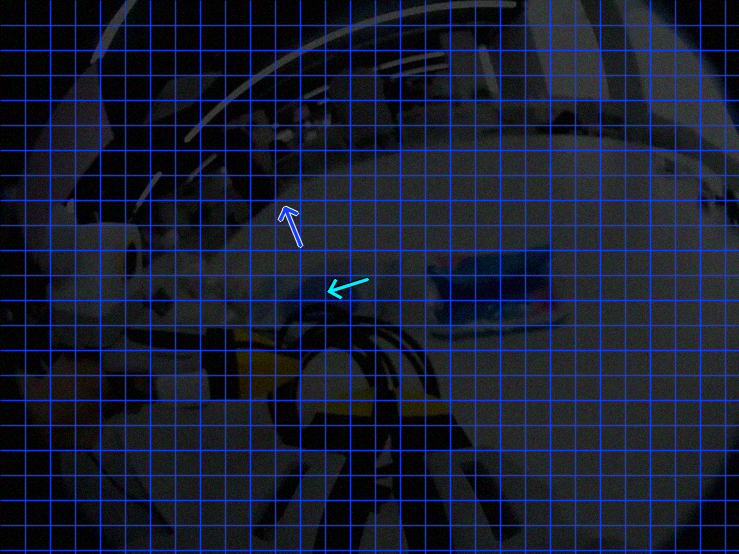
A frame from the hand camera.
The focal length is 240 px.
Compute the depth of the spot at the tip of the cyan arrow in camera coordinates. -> 29.6cm
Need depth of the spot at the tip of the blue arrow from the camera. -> 76.2cm
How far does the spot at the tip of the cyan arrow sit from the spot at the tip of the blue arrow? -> 59.4cm
